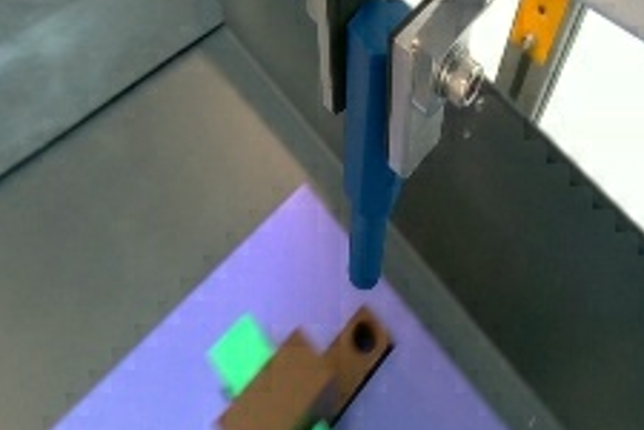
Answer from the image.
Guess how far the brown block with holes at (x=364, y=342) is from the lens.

13.3 inches

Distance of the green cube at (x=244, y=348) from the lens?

10.8 inches

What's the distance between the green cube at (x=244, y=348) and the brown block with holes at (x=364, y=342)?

3.9 inches

